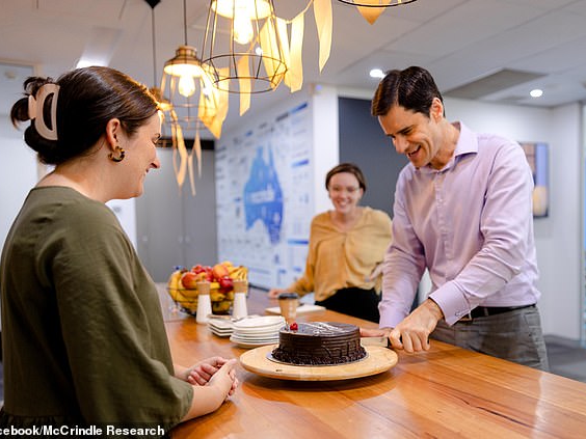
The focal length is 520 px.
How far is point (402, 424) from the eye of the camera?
107 centimetres

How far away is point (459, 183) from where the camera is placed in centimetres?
180

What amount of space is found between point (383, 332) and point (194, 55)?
1761 mm

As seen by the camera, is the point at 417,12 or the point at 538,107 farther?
the point at 538,107

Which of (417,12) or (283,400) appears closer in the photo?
(283,400)

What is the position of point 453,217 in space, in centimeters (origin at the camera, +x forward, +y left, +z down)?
(182, -57, -1)

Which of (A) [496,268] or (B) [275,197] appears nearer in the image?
(A) [496,268]

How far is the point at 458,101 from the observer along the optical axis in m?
5.62

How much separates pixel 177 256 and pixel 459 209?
650cm

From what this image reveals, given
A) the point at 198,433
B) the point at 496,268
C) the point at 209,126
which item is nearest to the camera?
the point at 198,433

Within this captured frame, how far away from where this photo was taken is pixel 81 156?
1.02 m

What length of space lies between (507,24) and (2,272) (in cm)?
354

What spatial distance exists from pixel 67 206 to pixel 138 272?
177 millimetres

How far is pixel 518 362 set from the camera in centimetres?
175

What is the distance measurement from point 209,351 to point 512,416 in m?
1.02

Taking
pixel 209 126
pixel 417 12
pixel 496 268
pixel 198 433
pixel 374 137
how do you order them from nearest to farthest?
pixel 198 433 → pixel 496 268 → pixel 209 126 → pixel 417 12 → pixel 374 137

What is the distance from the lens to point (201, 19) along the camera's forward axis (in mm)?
3314

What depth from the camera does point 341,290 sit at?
313cm

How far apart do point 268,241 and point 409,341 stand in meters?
4.77

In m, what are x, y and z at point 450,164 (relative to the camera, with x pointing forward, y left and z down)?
(1.84, -0.56, -0.20)

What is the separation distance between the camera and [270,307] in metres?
2.64

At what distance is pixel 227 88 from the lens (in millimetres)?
2270

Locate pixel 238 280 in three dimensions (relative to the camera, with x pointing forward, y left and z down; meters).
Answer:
(2.28, 0.24, 0.27)
